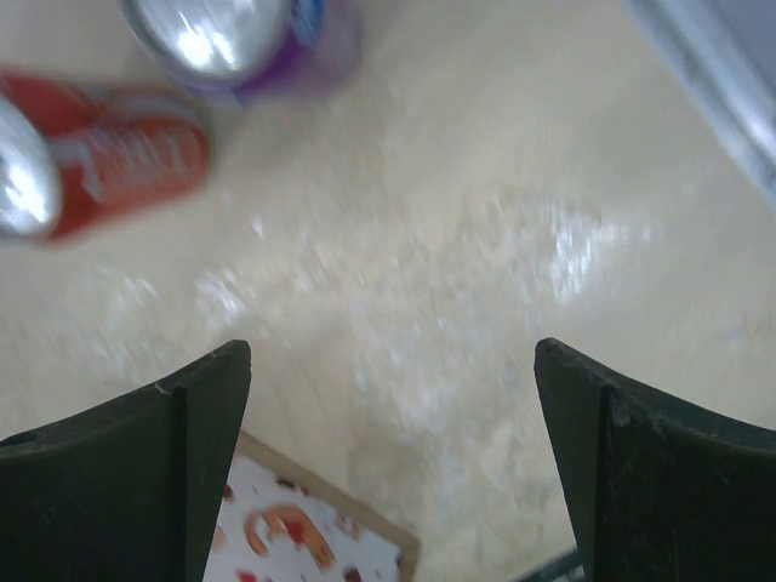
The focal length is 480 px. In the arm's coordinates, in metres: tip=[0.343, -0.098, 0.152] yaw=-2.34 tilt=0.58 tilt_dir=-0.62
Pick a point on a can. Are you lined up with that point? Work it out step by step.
Can: at (92, 152)
Where the gripper would land: (418, 251)
Gap right in the picture ~ -0.114 m
Gap up in the picture ~ 0.060 m
Picture right, in the arm's axes = (cos(yaw), sin(yaw)) = (cos(-2.34), sin(-2.34)) = (-0.696, -0.718)
Picture up, in the arm's axes = (-sin(yaw), cos(yaw)) = (0.718, -0.696)
Move = gap right * picture right + gap up * picture up = -0.114 * (-0.696, -0.718) + 0.060 * (0.718, -0.696) = (0.122, 0.040) m
Goal = tip + move = (0.343, -0.098) + (0.122, 0.040) = (0.465, -0.058) m
Distance to move = sqrt(0.122**2 + 0.040**2) = 0.128 m
Lined up (within 0.02 m)? 0.128 >= 0.02, so no
